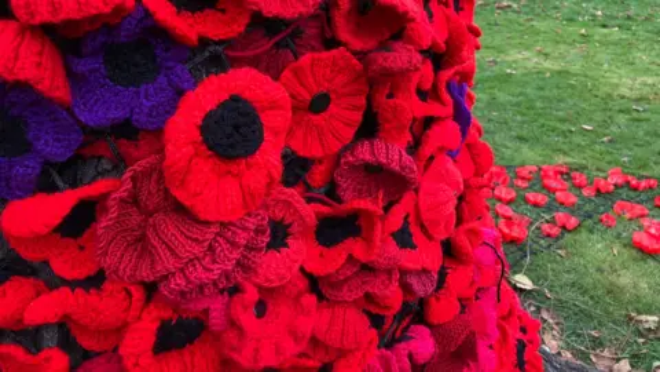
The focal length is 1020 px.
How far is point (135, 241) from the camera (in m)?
0.620
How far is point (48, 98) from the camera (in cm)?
59.6
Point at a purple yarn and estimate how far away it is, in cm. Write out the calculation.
Pixel: (128, 75)
Opposite edges: (72, 95), (187, 53)
Apparent span = √((187 − 72)² + (95 − 53)²) = 122 px
True span ≈ 7.3 cm
Distance = focal length × true span ÷ apparent span = 1020 × 7.3 ÷ 122 = 61.0 cm
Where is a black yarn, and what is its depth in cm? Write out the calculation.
Pixel: (233, 128)
Opposite edges: (202, 135), (261, 123)
Apparent span = √((261 − 202)² + (135 − 123)²) = 60 px
True span ≈ 3.6 cm
Distance = focal length × true span ÷ apparent span = 1020 × 3.6 ÷ 60 = 61.2 cm
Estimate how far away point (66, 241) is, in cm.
63.0
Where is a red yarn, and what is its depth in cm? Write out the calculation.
Pixel: (219, 172)
Opposite edges: (197, 215), (256, 72)
Apparent span = √((256 − 197)² + (215 − 72)²) = 155 px
True span ≈ 9.2 cm
Distance = focal length × true span ÷ apparent span = 1020 × 9.2 ÷ 155 = 60.5 cm
